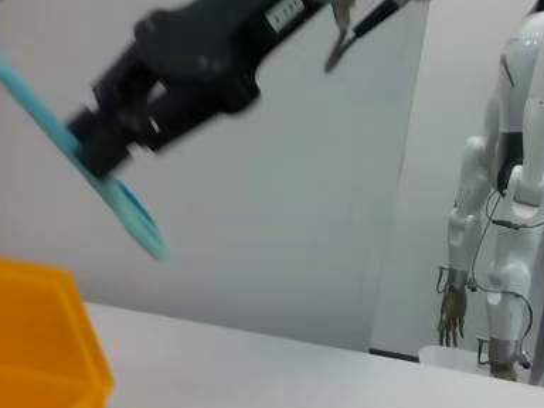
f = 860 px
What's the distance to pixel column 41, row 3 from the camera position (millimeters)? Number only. 817
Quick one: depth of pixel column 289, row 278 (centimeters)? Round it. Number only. 83
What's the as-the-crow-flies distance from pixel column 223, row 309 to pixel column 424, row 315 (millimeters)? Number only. 1881
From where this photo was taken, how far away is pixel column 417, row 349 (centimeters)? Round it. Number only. 267
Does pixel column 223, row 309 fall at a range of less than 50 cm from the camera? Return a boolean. False
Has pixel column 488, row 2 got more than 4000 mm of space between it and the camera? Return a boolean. False
